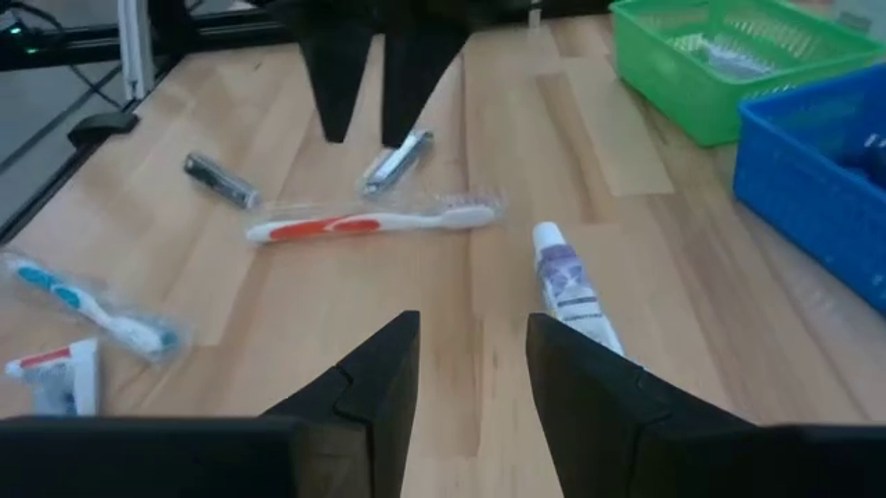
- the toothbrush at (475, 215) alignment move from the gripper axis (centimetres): right: 1.1, then down: 2.0
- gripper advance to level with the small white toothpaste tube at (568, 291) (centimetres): 10.4
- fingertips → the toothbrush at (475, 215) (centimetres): 17.1
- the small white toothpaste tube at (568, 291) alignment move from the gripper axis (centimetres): right: 5.3, then down: 4.0
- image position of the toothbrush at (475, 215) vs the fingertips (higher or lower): higher
